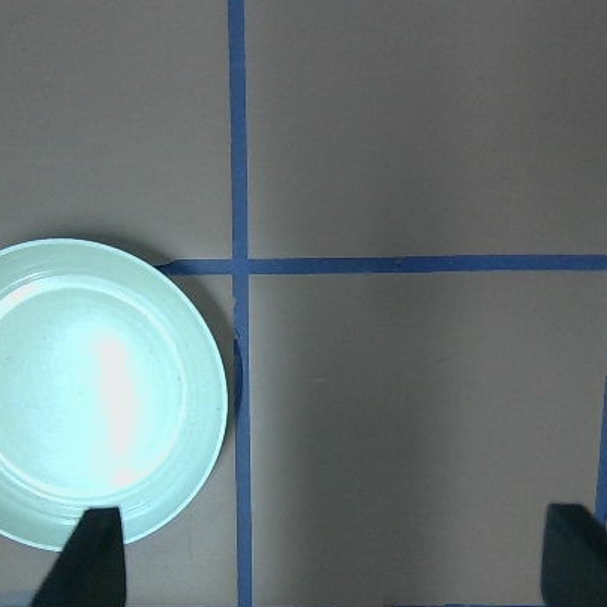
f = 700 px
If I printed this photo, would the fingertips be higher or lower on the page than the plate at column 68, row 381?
The fingertips are lower in the photo.
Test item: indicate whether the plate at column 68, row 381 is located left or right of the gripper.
Looks like left.
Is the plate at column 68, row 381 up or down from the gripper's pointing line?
Move down.
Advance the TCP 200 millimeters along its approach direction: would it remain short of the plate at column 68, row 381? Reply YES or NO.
YES
